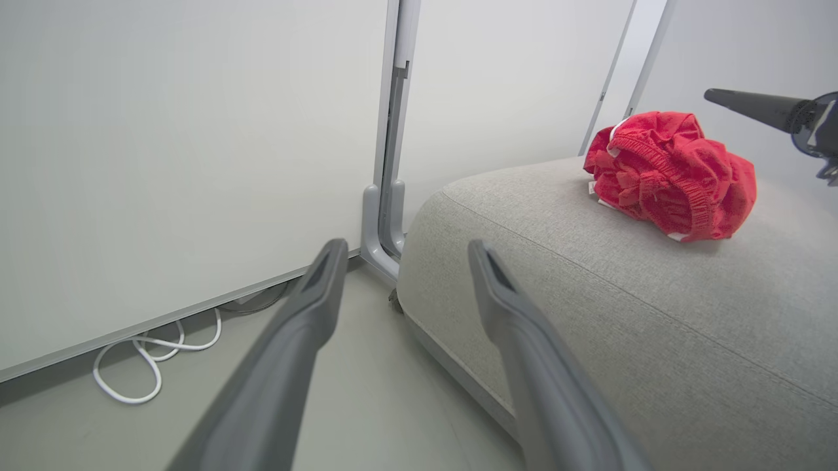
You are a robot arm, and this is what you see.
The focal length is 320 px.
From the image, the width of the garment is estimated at 11.9cm.
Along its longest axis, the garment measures 19.1cm.
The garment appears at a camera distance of 33.4cm.
